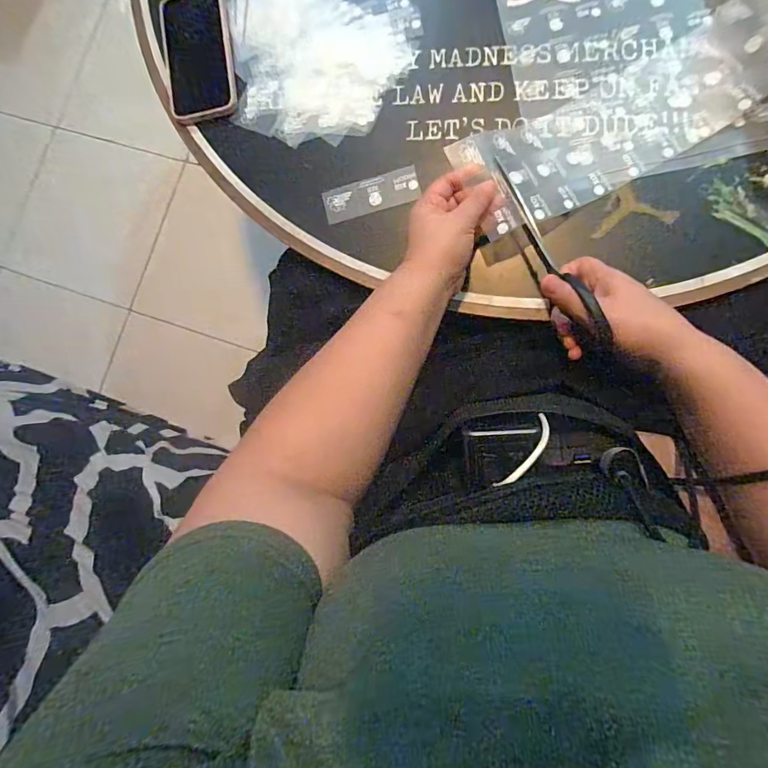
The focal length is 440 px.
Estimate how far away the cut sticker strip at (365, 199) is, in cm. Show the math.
Endpoints: (324, 210), (419, 182)
Real span ≈ 10.4 cm
Span in the image = sqrt((419 - 324)^2 + (210 - 182)^2) = 99 px
Distance = focal length * real span / span in the image = 440 * 10.4 / 99 = 46.2 cm
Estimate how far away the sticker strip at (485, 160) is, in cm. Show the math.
Endpoints: (473, 134), (518, 229)
Real span ≈ 9.9 cm
Span in the image = sqrt((518 - 473)^2 + (229 - 134)^2) = 105 px
Distance = focal length * real span / span in the image = 440 * 9.9 / 105 = 41.5 cm
